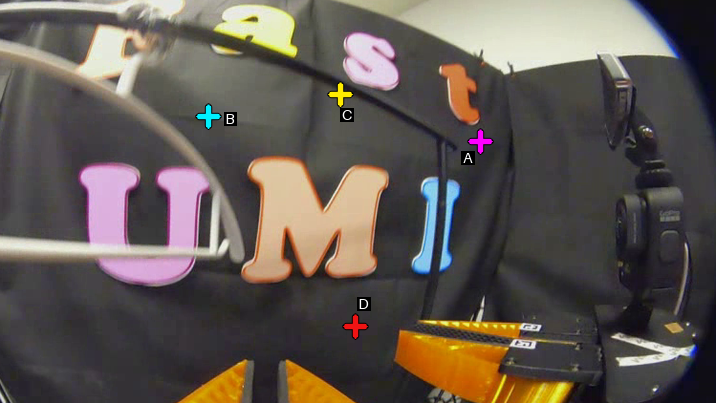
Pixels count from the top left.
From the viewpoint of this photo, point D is 27.8 in away.
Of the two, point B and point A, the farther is point A.
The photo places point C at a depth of 28.9 in.
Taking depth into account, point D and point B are 25.7 in apart.
